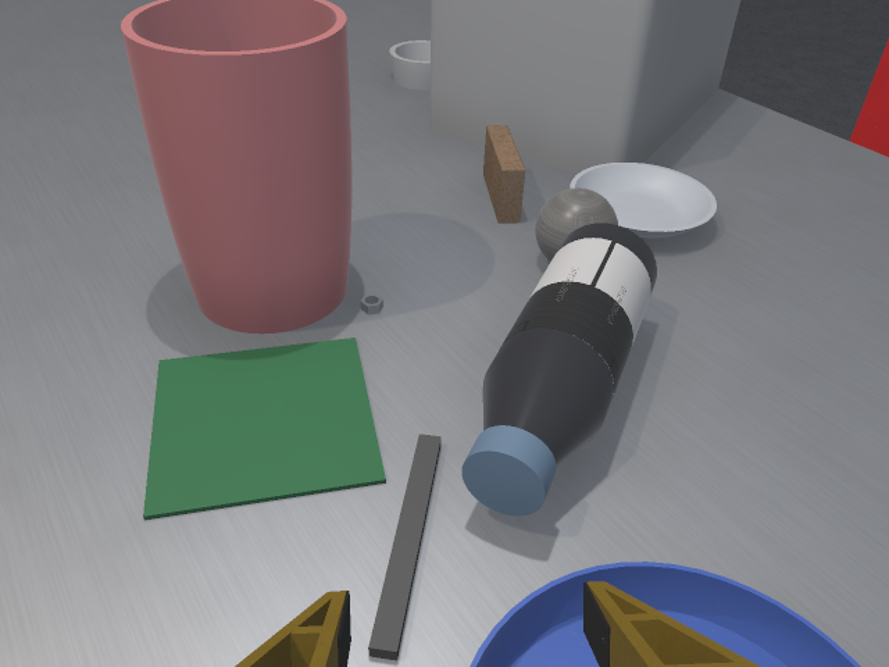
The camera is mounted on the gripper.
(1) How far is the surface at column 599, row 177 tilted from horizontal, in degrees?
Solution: 47°
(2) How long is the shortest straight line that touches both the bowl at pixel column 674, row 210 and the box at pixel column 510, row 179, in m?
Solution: 0.03 meters
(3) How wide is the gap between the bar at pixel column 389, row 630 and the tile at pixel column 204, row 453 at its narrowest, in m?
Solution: 0.01 meters
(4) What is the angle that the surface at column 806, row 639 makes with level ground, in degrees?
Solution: 83°
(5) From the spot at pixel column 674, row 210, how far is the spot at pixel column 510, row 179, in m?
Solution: 0.10 meters
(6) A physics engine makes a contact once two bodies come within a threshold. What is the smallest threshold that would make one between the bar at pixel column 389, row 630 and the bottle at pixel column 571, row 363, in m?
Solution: 0.02 meters
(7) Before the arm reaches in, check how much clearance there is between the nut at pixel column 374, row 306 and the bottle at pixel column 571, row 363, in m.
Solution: 0.07 meters
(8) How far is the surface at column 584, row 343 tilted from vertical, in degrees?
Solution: 66°
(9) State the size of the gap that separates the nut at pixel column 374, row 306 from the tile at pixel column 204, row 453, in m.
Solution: 0.02 meters
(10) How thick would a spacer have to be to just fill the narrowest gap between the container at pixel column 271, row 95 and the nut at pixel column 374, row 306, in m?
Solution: 0.01 meters
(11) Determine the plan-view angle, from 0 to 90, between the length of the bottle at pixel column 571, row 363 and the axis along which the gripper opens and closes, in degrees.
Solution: 64°
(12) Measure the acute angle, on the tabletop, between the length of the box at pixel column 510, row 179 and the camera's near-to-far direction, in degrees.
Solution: 7°
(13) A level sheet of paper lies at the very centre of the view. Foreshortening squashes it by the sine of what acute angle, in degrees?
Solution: 38°
